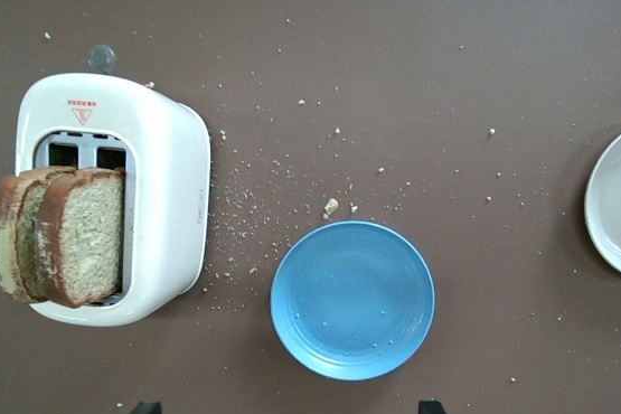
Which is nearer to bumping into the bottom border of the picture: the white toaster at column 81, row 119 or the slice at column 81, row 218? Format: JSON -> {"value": "the slice"}
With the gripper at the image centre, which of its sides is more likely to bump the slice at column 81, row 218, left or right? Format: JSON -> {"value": "left"}
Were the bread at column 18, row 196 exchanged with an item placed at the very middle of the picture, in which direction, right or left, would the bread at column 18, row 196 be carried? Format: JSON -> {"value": "right"}
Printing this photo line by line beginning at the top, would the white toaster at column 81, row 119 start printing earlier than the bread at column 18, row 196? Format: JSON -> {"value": "yes"}
